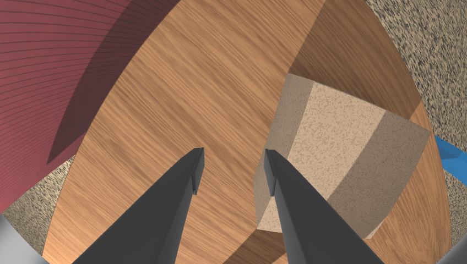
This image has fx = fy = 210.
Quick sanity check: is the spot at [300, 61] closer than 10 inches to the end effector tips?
yes

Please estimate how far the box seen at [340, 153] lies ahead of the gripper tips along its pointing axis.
Something like 3.5 centimetres.

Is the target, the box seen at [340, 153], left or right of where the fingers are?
Right, that's it.

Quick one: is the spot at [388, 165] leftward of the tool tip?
no

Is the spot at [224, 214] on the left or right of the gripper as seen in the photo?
Left, I think.

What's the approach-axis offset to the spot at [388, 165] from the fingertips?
Estimated 3.4 centimetres.

